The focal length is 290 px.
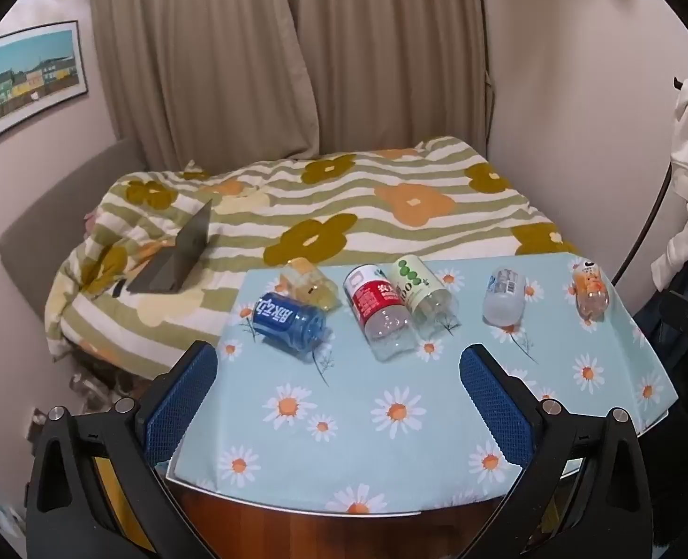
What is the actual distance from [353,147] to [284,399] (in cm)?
148.1

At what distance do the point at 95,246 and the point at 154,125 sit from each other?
0.910 m

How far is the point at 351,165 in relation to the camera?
46.75 inches

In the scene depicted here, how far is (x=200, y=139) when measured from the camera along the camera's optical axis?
1.426m

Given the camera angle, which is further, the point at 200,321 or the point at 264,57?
the point at 264,57

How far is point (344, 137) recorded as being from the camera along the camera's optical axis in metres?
1.478

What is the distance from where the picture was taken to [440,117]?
56.67 inches

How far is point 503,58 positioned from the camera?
93.5 cm

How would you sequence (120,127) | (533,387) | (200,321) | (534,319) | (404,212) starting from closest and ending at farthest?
(533,387) → (534,319) → (200,321) → (404,212) → (120,127)

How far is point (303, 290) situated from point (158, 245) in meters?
0.890

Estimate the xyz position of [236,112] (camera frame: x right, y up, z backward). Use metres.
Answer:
(-0.580, 0.894, -1.290)

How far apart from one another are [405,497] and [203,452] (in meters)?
0.244

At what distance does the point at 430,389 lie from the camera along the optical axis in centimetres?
33.2

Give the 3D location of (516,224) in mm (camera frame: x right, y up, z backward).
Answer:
(504, 152, -724)

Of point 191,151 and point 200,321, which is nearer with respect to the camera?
point 200,321

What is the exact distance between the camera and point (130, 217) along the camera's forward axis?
0.938m

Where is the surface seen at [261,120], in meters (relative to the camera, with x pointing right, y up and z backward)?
(-0.442, 0.846, -1.330)

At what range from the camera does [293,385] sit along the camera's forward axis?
0.355 meters

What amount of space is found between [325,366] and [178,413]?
308 mm

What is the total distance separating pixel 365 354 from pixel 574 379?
1.022 feet

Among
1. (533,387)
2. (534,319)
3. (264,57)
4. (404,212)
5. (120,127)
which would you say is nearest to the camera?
(533,387)

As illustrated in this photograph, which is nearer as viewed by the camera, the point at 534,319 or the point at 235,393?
the point at 235,393

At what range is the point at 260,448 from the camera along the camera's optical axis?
0.292 m
